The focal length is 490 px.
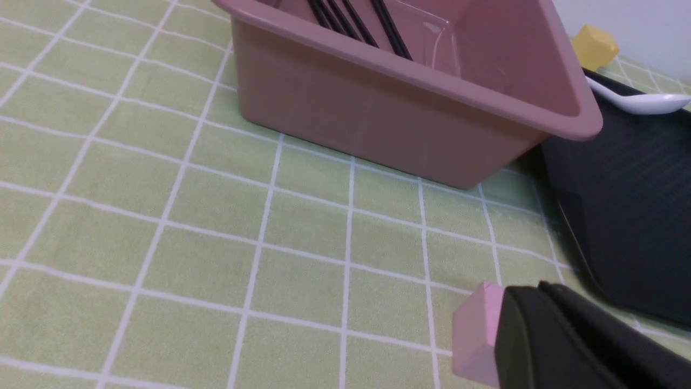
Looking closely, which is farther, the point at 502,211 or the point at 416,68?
the point at 502,211

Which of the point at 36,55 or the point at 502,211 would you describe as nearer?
the point at 36,55

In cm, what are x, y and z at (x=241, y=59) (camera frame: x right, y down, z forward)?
(-5.7, -7.5, 25.9)

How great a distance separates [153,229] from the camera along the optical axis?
236 mm

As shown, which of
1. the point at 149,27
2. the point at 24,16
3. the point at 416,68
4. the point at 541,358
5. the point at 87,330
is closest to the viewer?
the point at 541,358

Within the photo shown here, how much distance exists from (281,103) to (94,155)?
10.2cm

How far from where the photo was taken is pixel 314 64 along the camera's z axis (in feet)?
0.824

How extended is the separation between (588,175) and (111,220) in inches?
13.63

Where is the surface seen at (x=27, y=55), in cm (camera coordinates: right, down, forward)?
(-18.4, -8.3, 28.0)

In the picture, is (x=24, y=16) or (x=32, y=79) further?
(x=24, y=16)

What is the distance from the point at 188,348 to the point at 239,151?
122 mm

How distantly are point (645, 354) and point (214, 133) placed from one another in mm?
251

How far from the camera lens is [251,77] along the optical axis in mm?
268

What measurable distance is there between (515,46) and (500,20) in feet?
0.164

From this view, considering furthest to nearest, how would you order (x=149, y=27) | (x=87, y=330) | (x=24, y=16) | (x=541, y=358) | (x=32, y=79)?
(x=149, y=27) > (x=24, y=16) > (x=32, y=79) > (x=87, y=330) > (x=541, y=358)

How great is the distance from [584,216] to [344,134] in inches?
6.58

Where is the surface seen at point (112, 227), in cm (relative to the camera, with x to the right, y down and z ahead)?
(-11.0, 1.2, 22.9)

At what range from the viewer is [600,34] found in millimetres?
535

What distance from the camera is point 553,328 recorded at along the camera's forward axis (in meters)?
0.097

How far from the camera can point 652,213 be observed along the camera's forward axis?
0.391 meters

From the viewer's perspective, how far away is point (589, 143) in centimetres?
42.7

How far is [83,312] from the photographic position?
201mm

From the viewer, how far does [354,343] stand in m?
0.233
